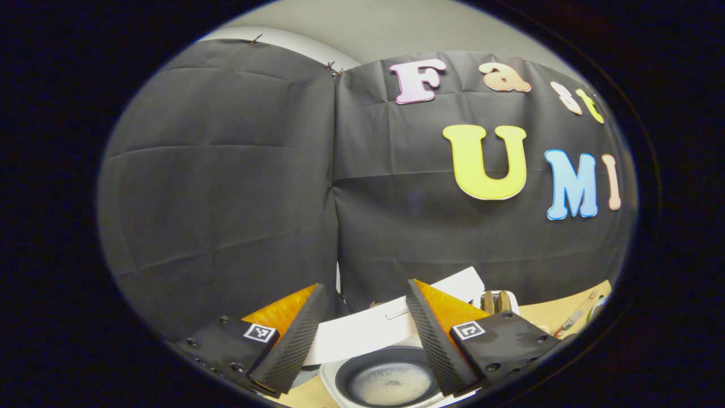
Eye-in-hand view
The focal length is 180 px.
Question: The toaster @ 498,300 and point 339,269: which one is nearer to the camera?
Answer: It looks like the toaster @ 498,300 is nearer.

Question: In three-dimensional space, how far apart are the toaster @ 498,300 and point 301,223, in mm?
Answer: I get 810 millimetres.

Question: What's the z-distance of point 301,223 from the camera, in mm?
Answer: The camera is 754 millimetres from point 301,223.

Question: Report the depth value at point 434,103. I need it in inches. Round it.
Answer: Its depth is about 24 inches.

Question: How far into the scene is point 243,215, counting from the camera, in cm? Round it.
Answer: Maybe 56 centimetres.

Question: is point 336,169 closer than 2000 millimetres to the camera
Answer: yes

